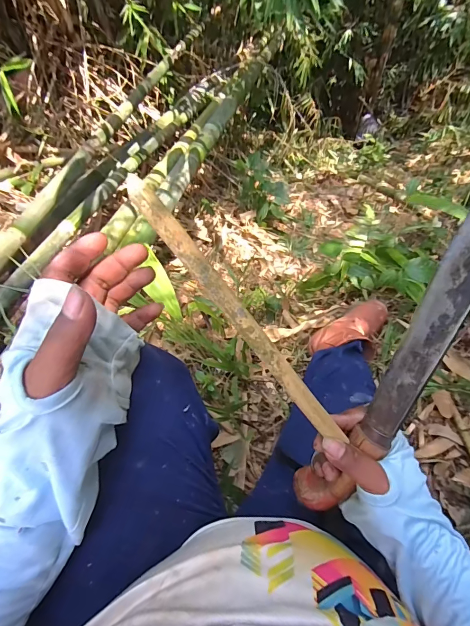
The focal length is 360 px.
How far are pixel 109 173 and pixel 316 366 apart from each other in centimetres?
137.4

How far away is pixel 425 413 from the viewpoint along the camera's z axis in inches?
30.55

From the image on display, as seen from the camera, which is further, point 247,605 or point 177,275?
point 177,275

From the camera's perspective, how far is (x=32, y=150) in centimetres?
173.8

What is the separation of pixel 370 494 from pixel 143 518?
0.196 m

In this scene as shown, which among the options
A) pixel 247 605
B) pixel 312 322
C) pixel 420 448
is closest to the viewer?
pixel 247 605

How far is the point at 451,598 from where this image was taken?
11.20 inches

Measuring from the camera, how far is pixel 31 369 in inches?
7.63

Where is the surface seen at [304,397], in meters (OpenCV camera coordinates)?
(0.059, 0.072, 0.302)

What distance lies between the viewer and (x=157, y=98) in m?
2.443

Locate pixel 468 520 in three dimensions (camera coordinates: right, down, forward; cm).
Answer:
(39.5, 35.1, 60.6)

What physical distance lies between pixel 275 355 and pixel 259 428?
49.7 cm

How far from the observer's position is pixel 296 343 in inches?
40.81

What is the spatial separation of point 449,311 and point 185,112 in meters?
2.373

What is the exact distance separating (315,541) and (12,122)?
1.986 meters

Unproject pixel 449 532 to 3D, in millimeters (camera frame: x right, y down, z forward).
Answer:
(184, 188, 306)

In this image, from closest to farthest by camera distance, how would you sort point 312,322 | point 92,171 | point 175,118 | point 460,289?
point 460,289 → point 312,322 → point 92,171 → point 175,118

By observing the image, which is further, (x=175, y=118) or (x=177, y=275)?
(x=175, y=118)

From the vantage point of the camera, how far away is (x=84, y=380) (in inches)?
8.28

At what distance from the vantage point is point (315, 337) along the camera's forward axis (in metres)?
1.039

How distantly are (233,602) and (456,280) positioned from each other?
11.19 inches

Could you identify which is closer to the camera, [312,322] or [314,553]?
[314,553]

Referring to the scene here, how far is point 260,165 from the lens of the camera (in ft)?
6.038
